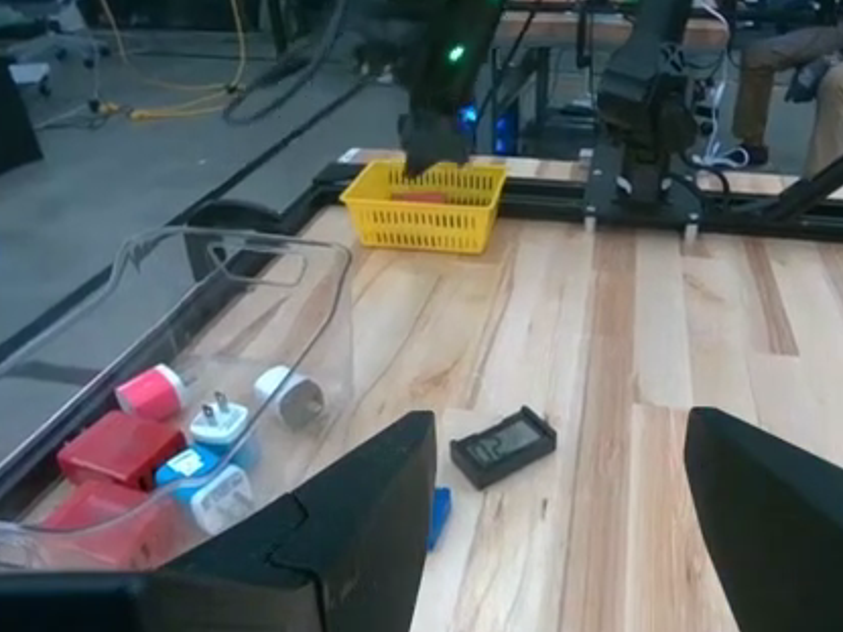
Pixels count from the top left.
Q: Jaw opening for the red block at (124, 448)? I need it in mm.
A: 66
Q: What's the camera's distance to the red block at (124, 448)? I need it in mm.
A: 394
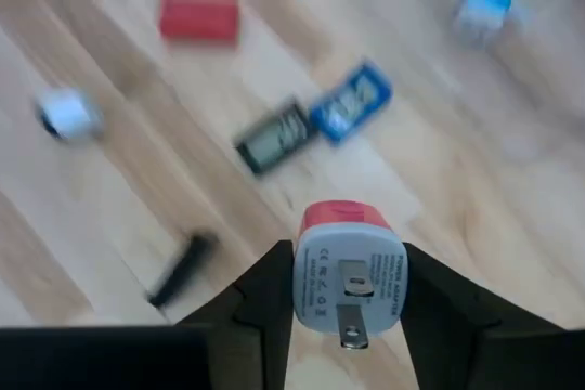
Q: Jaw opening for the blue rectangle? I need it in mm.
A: 36
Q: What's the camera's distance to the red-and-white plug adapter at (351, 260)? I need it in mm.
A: 88
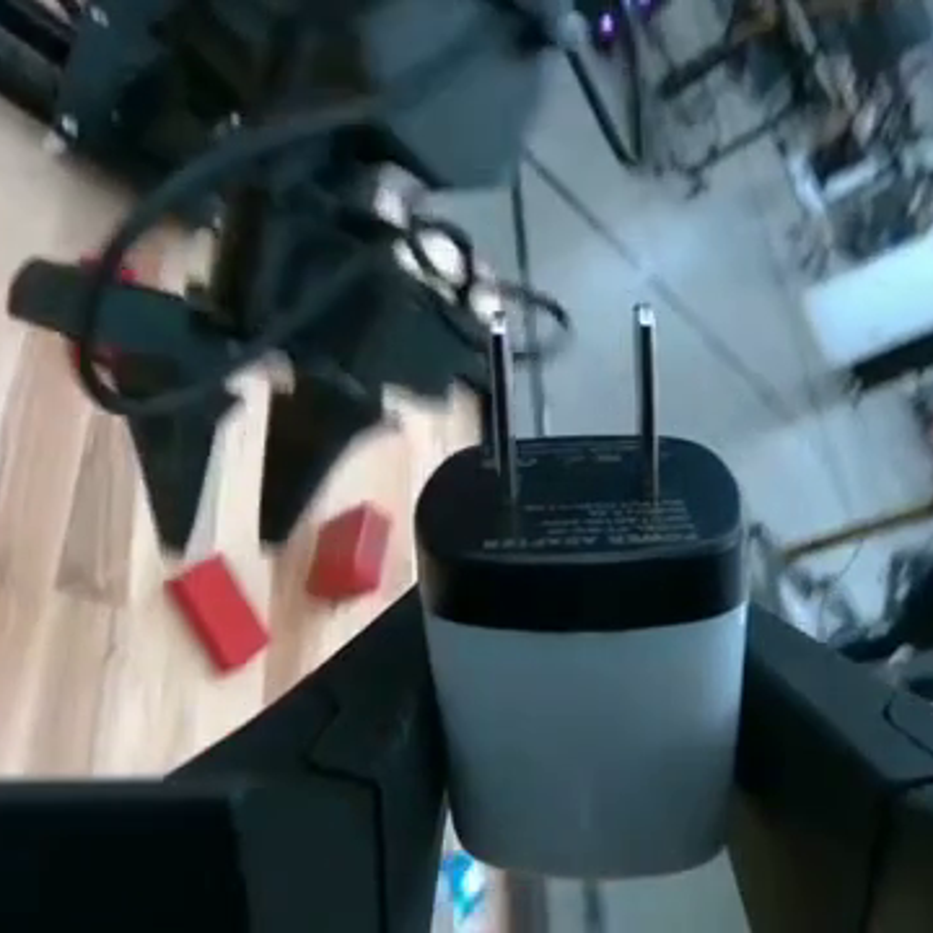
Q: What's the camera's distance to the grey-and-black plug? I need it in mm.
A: 75
